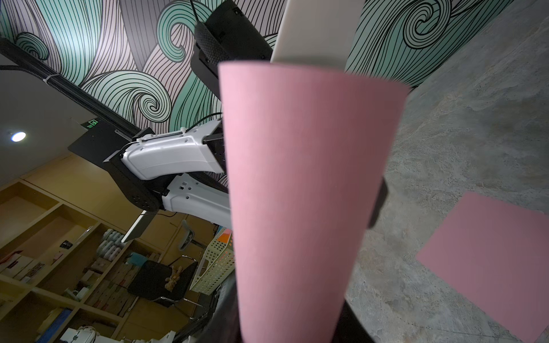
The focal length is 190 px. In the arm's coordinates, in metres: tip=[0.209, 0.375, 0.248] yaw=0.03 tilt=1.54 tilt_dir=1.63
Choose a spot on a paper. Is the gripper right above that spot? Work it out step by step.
Paper: at (487, 250)
Where the gripper would land: below the picture
Error right in the picture ≈ 0.083 m
Error up in the picture ≈ 0.099 m
Picture right, in the arm's axes = (cos(yaw), sin(yaw)) = (cos(0.03), sin(0.03)) = (1.000, 0.030)
Picture up, in the arm's axes = (-sin(yaw), cos(yaw)) = (-0.030, 1.000)
Move = error right × picture right + error up × picture up = 0.083 × (1.000, 0.030) + 0.099 × (-0.030, 1.000) = (0.080, 0.101) m
Goal = tip + move = (0.209, 0.375) + (0.080, 0.101) = (0.289, 0.476) m
Distance to move = √(0.080² + 0.101²) = 0.129 m
Lined up (within 0.02 m)? 0.129 ≥ 0.02, so no
